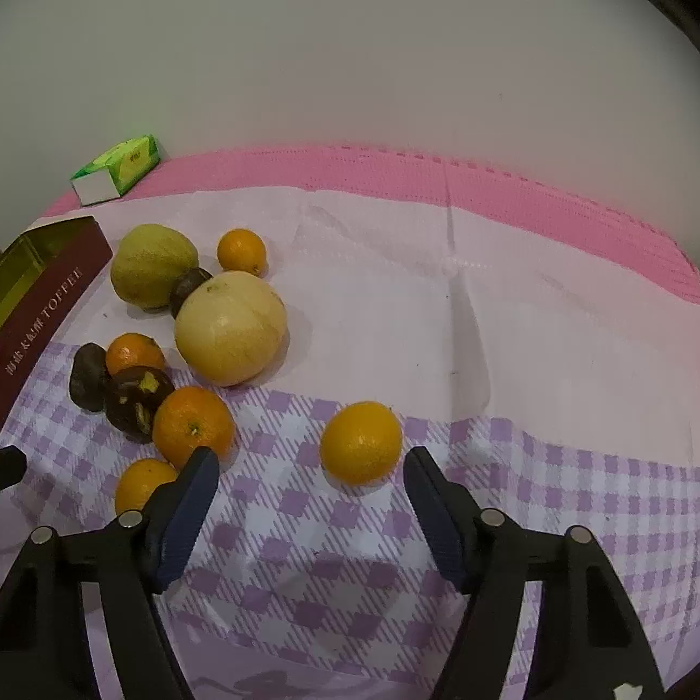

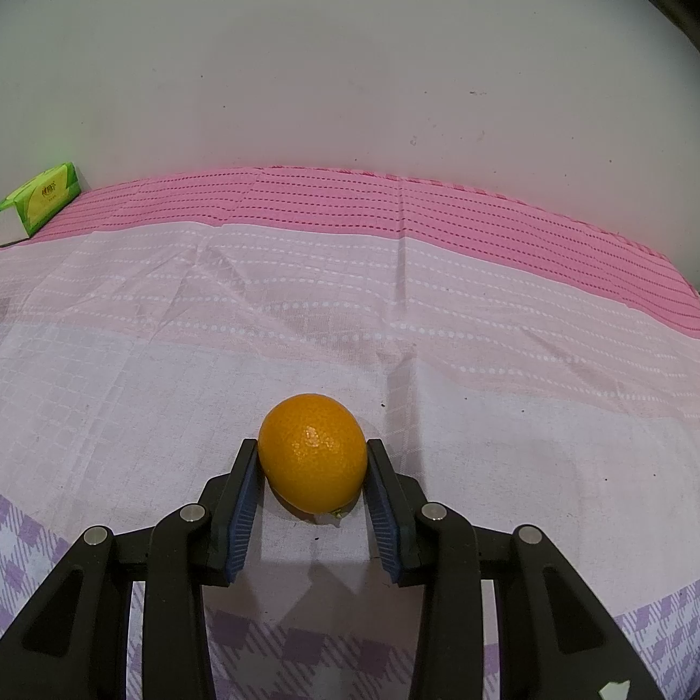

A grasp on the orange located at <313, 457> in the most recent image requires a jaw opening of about 36 millimetres.
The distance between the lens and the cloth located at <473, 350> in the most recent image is 158 millimetres.
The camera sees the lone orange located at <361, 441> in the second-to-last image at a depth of 134 millimetres.
